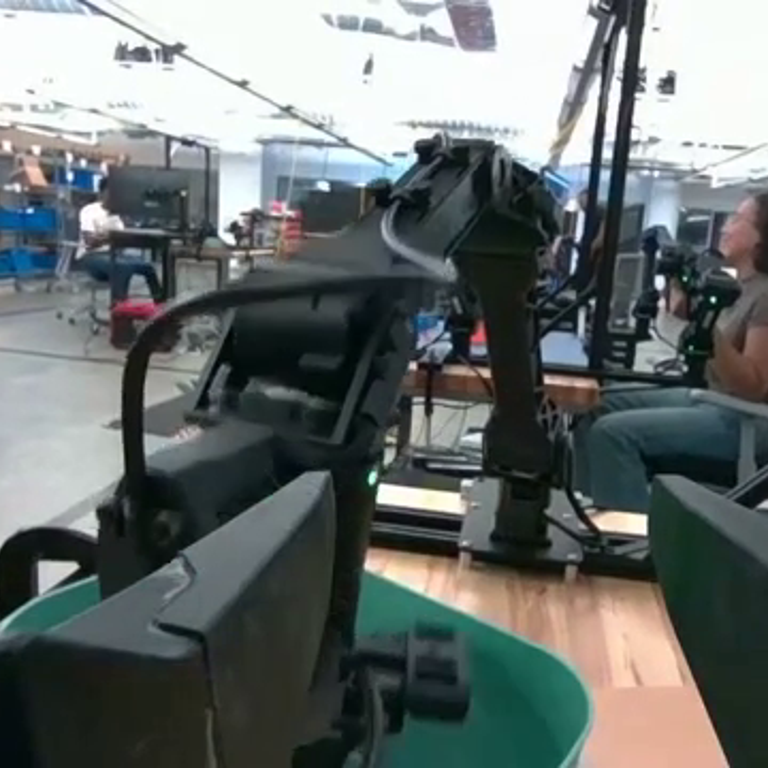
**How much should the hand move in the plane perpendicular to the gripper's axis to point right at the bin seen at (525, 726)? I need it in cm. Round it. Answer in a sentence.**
The offset is 3 centimeters to the right and 23 centimeters down.

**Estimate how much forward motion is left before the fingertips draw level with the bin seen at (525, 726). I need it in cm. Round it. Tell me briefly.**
It's 18 centimeters.

